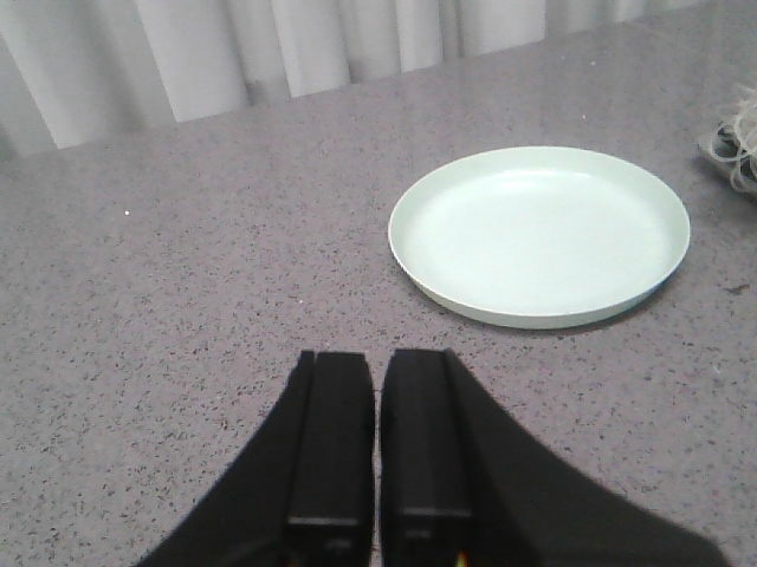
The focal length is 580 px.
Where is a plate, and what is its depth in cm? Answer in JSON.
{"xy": [518, 236], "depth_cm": 38.8}
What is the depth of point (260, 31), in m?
0.650
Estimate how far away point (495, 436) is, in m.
0.083
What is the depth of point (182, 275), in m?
0.415
